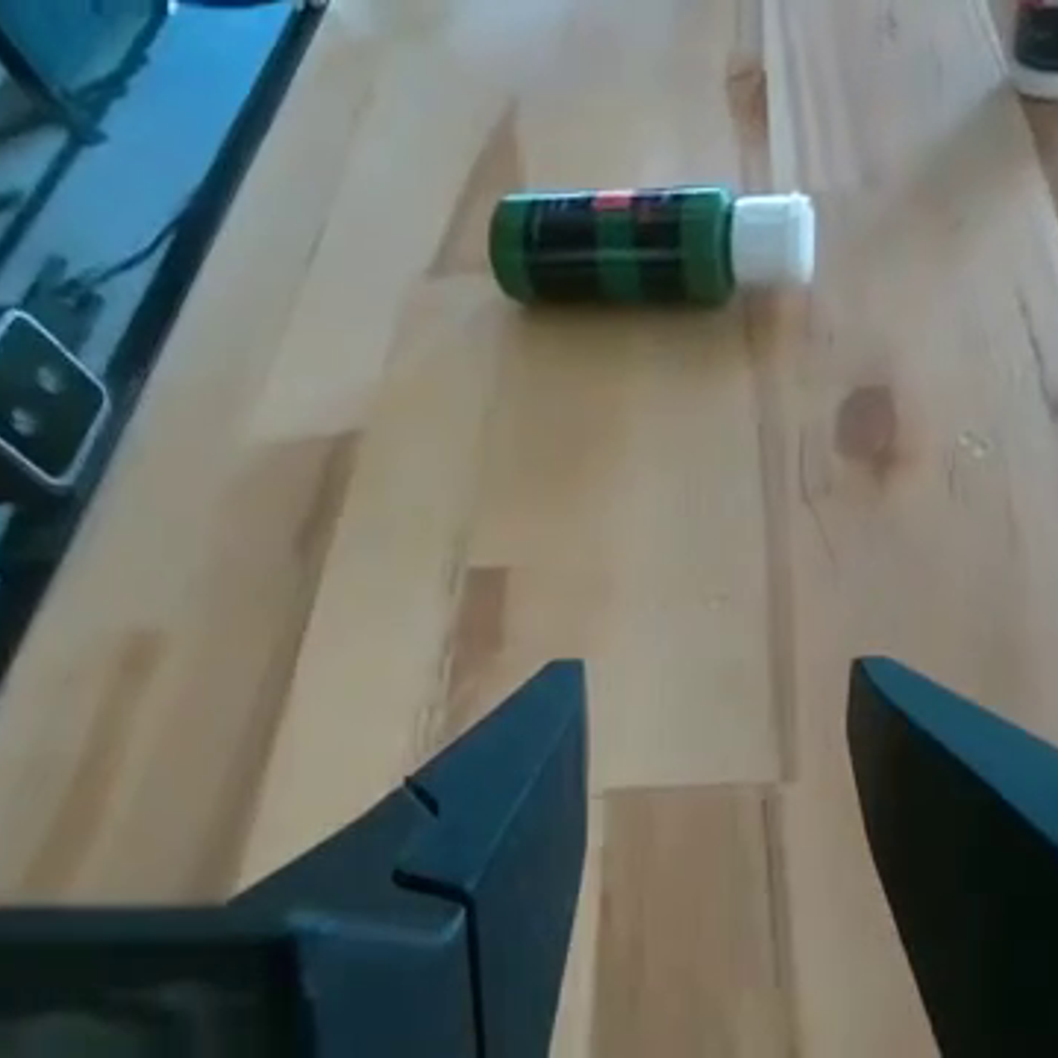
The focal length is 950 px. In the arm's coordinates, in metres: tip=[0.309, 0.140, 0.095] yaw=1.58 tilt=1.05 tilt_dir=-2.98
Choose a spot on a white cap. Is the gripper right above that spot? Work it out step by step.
White cap: at (774, 242)
Spot straight below the gripper: (831, 938)
Gap right in the image ~ 0.010 m, ignoring height (the point only appears left of the landing spot because of the viewpoint)
Gap up in the image ~ 0.185 m
Image right, in the arm's axes = (cos(yaw), sin(yaw)) = (cos(1.58), sin(1.58)) = (-0.009, 1.000)
Image up, in the arm's axes = (-sin(yaw), cos(yaw)) = (-1.000, -0.009)
Move = gap right * image right + gap up * image up = 0.010 * (-0.009, 1.000) + 0.185 * (-1.000, -0.009) = (-0.185, 0.008) m
Goal = tip + move = (0.309, 0.140) + (-0.185, 0.008) = (0.124, 0.148) m
Distance to move = sqrt((-0.185)**2 + 0.008**2) = 0.185 m
Lined up (within 0.02 m)? 0.185 >= 0.02, so no
